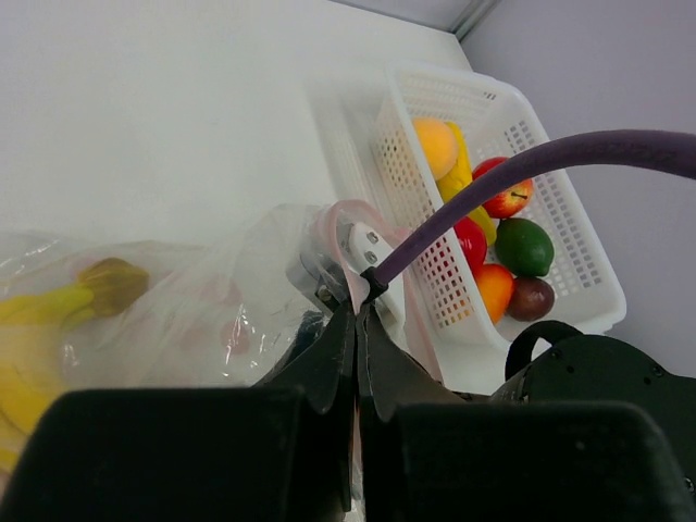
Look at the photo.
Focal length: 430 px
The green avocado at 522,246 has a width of 69 millimetres.
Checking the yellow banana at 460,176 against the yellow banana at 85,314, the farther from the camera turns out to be the yellow banana at 460,176.
